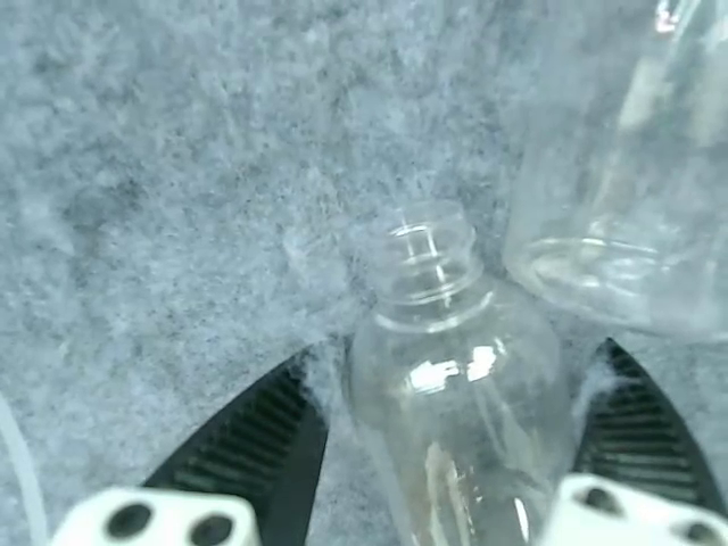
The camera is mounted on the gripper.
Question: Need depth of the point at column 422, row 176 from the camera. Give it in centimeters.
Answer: Around 10.6 cm

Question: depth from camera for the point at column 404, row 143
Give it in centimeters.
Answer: Around 10.4 cm

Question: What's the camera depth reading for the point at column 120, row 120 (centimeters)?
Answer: Around 10.4 cm

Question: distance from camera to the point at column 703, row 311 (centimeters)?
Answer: Around 11.5 cm

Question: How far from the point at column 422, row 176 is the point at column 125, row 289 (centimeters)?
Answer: Around 7.2 cm

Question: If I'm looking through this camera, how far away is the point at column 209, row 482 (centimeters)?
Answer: Around 8.5 cm

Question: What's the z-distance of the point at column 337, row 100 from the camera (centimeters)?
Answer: Around 10.1 cm

